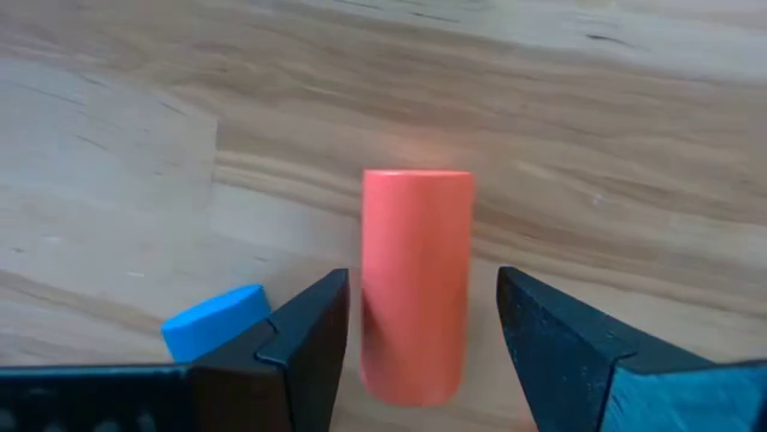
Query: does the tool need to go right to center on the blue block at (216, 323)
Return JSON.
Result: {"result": false}
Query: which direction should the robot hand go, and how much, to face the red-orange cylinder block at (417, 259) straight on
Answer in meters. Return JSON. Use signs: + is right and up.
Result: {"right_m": -0.004, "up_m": 0.012}
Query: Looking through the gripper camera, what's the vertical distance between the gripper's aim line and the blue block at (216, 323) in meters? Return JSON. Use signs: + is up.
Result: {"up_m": -0.014}
